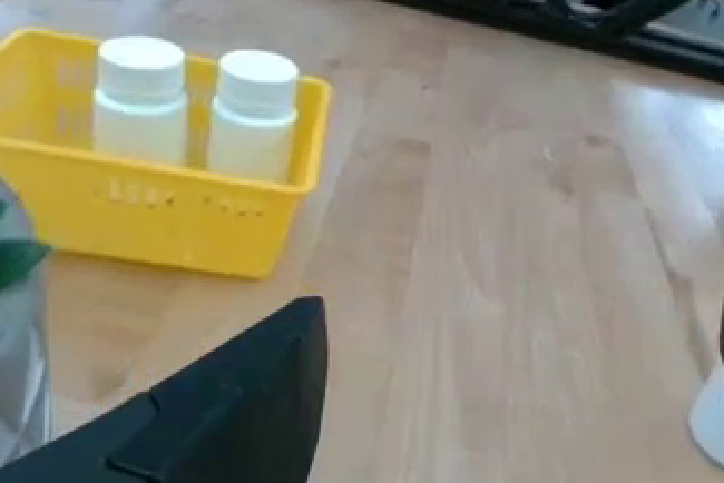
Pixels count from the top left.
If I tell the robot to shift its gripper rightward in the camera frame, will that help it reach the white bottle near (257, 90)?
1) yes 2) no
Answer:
2) no
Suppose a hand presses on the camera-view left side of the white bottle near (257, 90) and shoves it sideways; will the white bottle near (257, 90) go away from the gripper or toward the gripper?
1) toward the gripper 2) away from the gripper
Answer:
1) toward the gripper
